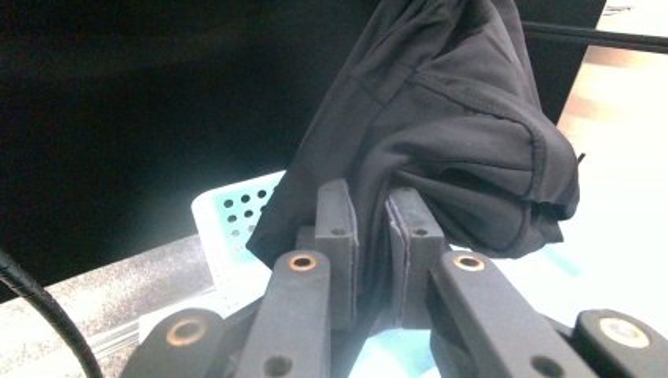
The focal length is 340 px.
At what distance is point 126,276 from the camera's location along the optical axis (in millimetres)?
1285

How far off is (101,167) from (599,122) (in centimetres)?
171.4

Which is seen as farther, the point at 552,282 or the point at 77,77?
the point at 77,77

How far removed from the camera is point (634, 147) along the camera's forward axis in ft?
4.050

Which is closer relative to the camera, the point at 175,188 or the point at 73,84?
the point at 73,84

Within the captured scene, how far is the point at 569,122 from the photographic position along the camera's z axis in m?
1.401

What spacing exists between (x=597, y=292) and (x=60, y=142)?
1.110m

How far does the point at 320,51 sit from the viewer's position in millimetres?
1006

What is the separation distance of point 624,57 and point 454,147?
4.987 ft

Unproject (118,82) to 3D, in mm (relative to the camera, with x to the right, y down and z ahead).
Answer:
(-536, -265, 849)

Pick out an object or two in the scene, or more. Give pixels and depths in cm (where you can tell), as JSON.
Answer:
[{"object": "basket", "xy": [227, 216], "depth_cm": 30.3}, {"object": "garment", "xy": [456, 101]}]

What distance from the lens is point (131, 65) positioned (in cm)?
84.2

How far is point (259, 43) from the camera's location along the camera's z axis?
929mm

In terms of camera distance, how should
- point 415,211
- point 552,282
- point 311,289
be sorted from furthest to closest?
point 552,282
point 415,211
point 311,289

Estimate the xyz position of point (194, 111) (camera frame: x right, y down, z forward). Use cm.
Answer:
(-38.8, -21.7, 95.3)

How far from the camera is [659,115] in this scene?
1.145 metres

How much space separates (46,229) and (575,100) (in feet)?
6.203

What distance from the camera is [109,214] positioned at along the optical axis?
1030mm
